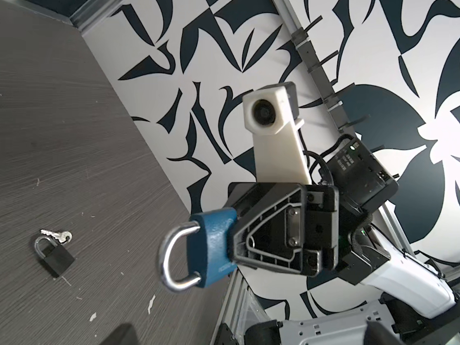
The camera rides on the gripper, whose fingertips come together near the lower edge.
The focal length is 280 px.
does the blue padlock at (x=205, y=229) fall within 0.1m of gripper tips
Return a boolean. True
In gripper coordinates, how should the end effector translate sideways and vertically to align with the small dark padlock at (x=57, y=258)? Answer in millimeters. 239mm left, 152mm down
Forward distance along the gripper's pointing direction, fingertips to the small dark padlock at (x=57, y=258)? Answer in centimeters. 21.6cm
